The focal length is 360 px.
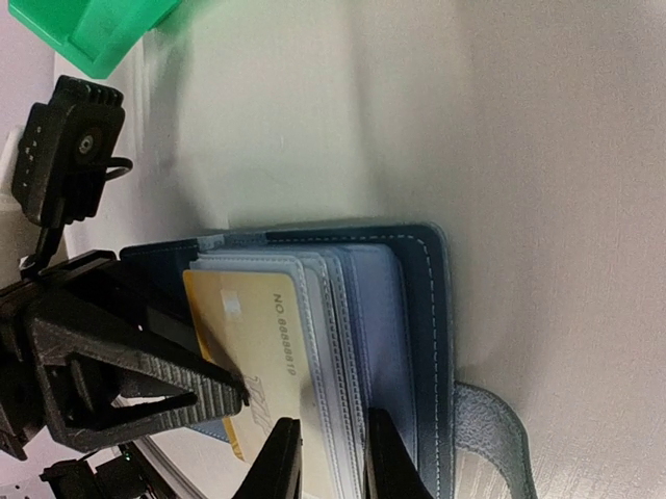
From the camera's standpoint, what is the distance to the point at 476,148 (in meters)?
0.07

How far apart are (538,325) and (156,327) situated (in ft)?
0.45

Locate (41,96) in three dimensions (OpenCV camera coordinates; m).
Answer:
(-0.435, -0.236, 0.391)

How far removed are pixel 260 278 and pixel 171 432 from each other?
0.883 ft

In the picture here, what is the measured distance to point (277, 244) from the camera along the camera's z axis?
4.18 inches

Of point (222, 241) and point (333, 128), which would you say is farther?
point (222, 241)

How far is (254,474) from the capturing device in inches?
2.53

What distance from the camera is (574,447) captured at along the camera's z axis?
6.2cm

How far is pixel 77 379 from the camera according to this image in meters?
0.10

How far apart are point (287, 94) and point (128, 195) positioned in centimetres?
15.6

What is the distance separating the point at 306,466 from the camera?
10.0cm

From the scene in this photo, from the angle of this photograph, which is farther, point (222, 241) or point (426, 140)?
point (222, 241)

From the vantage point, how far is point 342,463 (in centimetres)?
9.1

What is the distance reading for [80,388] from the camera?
0.346 feet

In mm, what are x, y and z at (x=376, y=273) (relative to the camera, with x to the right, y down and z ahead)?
(12, 6, 84)

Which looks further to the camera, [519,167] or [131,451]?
[131,451]

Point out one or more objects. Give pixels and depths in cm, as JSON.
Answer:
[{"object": "pale sleeve", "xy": [325, 343], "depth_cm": 8.6}, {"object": "holder", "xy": [429, 312], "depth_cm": 8.2}, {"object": "tan-gold credit card", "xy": [253, 338], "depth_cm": 10.3}]

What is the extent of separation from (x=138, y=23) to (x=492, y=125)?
121 mm
